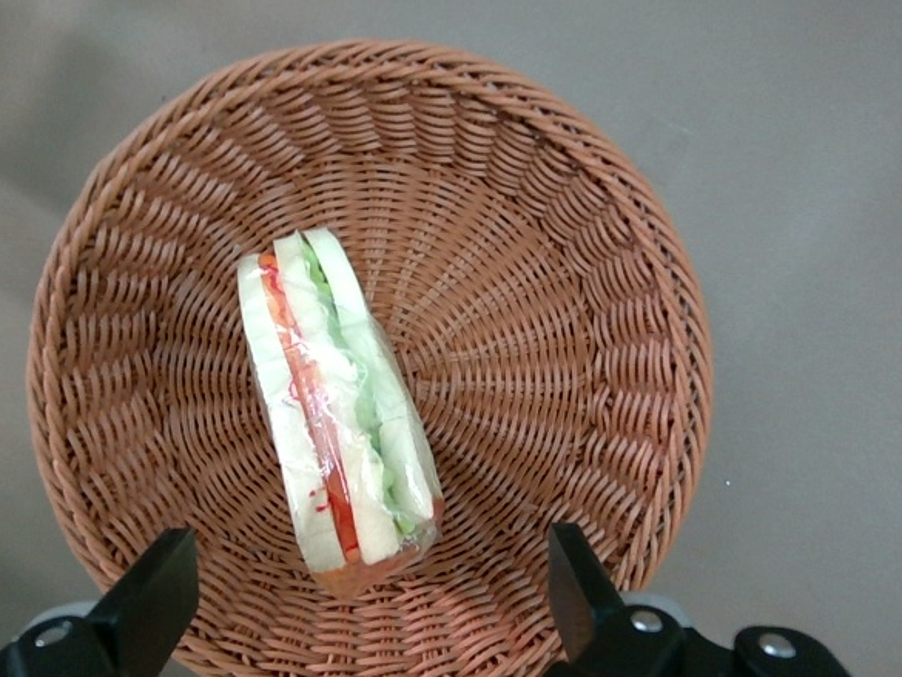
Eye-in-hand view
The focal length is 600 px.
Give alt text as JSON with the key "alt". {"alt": "A plastic-wrapped sandwich in a round wicker basket, with black gripper fingers at the bottom of the view"}
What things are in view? A wrapped sandwich, a round wicker basket, two black gripper fingers and a plain grey surface are in view.
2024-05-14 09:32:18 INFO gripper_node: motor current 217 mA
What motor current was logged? The logged motor current was 217 mA.
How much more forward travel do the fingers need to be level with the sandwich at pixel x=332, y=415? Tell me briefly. About 2.1 inches along the axis.
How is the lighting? The lighting is soft and fairly even, with faint shadows on the grey surface.
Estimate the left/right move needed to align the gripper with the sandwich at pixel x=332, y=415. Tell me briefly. Around 0.6 inches to the left.
